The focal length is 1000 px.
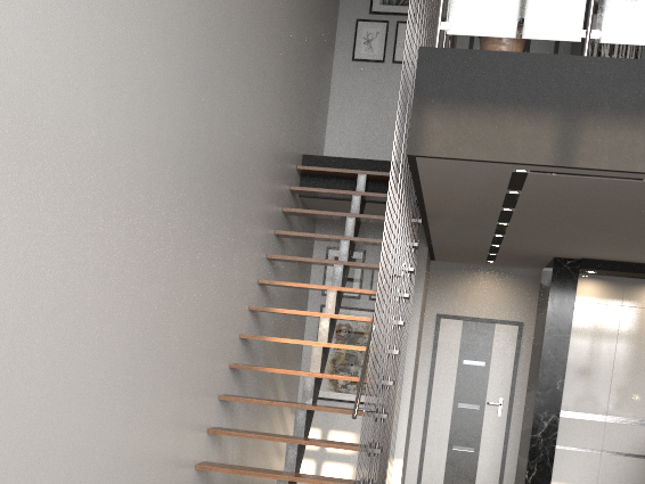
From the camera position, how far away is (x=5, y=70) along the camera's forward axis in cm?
350

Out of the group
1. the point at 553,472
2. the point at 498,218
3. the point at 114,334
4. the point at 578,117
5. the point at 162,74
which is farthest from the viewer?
the point at 553,472

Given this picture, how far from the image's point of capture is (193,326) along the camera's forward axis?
608 cm

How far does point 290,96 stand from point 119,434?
4.39 meters

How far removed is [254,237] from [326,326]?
2.82 feet

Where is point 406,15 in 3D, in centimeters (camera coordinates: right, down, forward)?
(83, -222, 1076)

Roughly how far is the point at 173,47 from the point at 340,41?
5651mm

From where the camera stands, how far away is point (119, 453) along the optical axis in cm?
485

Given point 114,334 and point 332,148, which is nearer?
point 114,334

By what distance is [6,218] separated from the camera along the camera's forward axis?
353cm

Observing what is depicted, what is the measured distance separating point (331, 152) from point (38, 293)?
708 cm

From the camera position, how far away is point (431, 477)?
37.1 ft

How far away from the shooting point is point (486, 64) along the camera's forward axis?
594 cm

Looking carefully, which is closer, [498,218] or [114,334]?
[114,334]

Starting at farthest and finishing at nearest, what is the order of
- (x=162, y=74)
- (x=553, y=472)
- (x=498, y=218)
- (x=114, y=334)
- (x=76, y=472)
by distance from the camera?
1. (x=553, y=472)
2. (x=498, y=218)
3. (x=162, y=74)
4. (x=114, y=334)
5. (x=76, y=472)

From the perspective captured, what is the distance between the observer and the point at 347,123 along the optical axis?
1074 centimetres

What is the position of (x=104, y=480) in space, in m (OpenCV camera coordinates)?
(-1.05, 1.13, 4.65)

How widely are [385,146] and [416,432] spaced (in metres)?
3.25

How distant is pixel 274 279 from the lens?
8.57 meters

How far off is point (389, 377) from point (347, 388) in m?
3.36

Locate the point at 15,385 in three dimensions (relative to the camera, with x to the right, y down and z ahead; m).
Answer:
(-1.14, 0.52, 3.65)

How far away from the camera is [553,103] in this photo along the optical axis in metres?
5.86

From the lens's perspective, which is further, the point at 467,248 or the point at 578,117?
the point at 467,248
